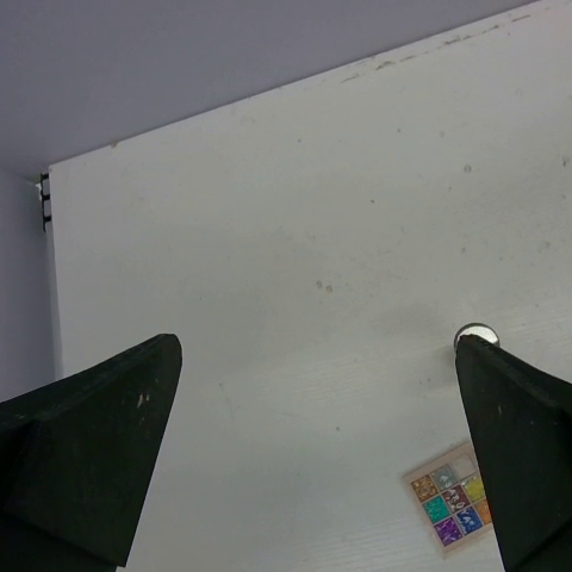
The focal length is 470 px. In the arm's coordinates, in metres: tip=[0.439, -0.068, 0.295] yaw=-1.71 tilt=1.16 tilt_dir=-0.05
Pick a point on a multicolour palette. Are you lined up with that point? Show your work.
Multicolour palette: at (446, 487)
Going straight down, the gripper lands at: (394, 391)
Offset right in the image ≈ 0.042 m
Offset up in the image ≈ -0.082 m
Image right, in the arm's axes = (cos(yaw), sin(yaw)) = (cos(-1.71), sin(-1.71)) = (-0.139, -0.990)
Image up, in the arm's axes = (-sin(yaw), cos(yaw)) = (0.990, -0.139)
Move = offset right × image right + offset up × image up = 0.042 × (-0.139, -0.990) + (-0.082) × (0.990, -0.139) = (-0.087, -0.030) m
Goal = tip + move = (0.439, -0.068) + (-0.087, -0.030) = (0.352, -0.098) m
Length of the move = √((-0.087)² + (-0.030)²) = 0.092 m
Lined up (within 0.02 m)? 0.092 ≥ 0.02, so no
